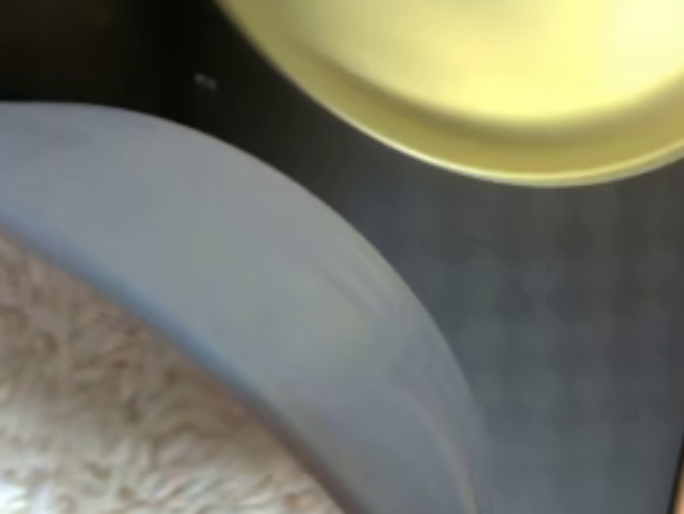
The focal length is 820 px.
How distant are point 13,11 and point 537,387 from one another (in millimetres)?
165

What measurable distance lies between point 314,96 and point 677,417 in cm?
14.9

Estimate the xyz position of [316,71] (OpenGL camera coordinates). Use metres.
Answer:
(-0.005, 0.045, -0.202)

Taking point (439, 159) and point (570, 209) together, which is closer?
point (439, 159)

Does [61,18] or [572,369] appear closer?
[61,18]

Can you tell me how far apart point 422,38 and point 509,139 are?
35 mm

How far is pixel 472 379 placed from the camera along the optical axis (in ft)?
0.754

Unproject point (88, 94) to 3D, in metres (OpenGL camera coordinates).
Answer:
(-0.059, 0.039, -0.207)

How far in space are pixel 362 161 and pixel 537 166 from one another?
0.046m

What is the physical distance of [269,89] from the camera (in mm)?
212

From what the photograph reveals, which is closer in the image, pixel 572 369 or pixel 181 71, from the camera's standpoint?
pixel 181 71

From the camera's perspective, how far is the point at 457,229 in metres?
0.222

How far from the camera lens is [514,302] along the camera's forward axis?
227 mm

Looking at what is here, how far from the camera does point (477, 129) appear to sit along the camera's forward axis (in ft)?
0.707

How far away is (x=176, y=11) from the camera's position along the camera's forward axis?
0.207 metres

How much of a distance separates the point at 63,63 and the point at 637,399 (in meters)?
0.181

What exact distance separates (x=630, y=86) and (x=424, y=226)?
0.231ft

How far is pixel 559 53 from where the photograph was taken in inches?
8.56

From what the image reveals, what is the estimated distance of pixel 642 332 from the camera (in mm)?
234

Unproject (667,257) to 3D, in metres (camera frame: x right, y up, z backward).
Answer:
(0.097, 0.000, -0.231)

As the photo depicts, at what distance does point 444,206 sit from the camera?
221 millimetres
